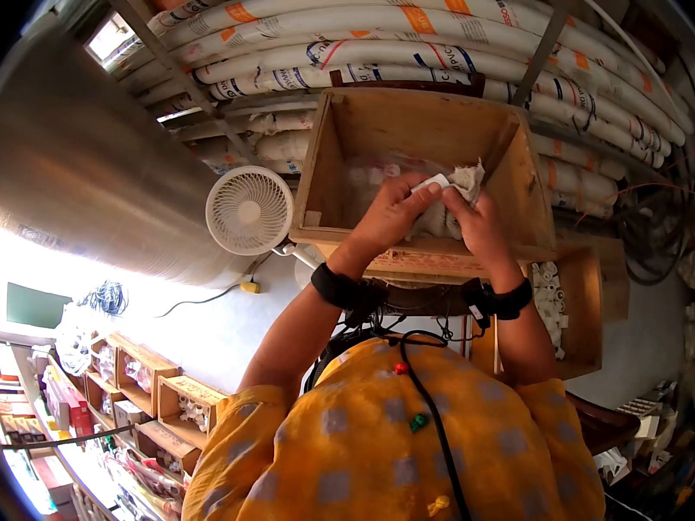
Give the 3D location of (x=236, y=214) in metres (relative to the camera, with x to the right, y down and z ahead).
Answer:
(-0.276, -0.113, 0.618)

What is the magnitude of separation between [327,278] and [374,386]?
133mm

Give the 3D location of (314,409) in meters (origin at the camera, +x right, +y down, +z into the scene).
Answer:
(-0.032, 0.140, 0.224)

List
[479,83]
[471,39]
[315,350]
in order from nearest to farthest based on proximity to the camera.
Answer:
1. [315,350]
2. [471,39]
3. [479,83]

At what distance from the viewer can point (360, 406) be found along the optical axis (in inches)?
8.77

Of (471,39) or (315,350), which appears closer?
(315,350)

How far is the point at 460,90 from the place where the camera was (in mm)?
550

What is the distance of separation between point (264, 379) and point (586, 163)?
1.60m

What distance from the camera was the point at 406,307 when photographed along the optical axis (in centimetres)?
83.1

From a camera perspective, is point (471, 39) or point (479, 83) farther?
point (479, 83)

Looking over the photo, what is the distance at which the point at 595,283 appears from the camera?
56.9cm

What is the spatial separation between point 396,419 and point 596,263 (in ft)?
2.75

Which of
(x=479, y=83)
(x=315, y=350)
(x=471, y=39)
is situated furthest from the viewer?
(x=479, y=83)

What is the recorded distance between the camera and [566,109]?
0.53m

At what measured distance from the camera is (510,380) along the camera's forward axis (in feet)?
0.97

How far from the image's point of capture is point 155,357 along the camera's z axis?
1.31 meters

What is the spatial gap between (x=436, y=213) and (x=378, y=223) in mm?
73

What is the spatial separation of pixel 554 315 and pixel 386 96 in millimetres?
857

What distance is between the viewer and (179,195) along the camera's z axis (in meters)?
0.80

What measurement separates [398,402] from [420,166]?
19.64 inches

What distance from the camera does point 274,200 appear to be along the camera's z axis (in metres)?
0.64

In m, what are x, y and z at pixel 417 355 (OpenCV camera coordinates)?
(0.090, 0.124, 0.325)
